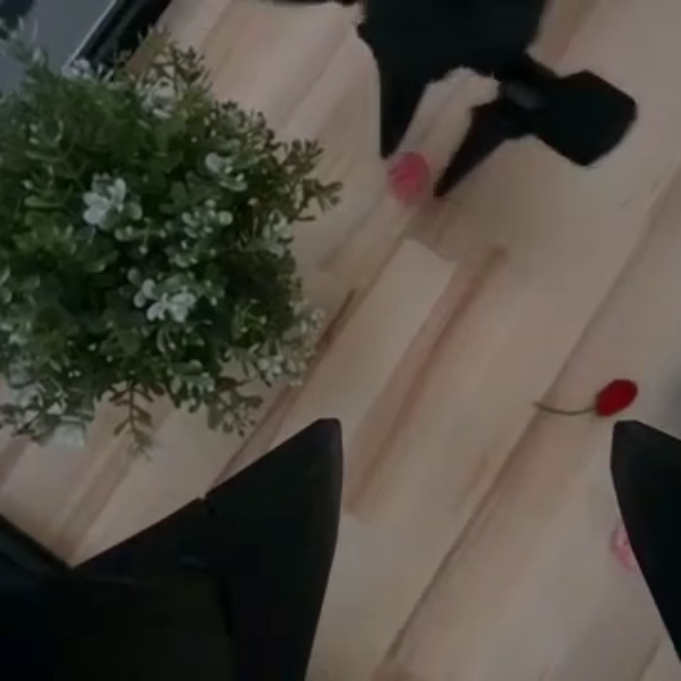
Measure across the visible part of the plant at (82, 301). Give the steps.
Physical size ≈ 15.3 cm
Edge pixels: (70, 437), (105, 69)
Size in pixels = √((105 − 70)² + (437 − 69)²) = 370 px
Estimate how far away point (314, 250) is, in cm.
42.2
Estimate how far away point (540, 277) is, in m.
0.410
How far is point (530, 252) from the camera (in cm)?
41.3
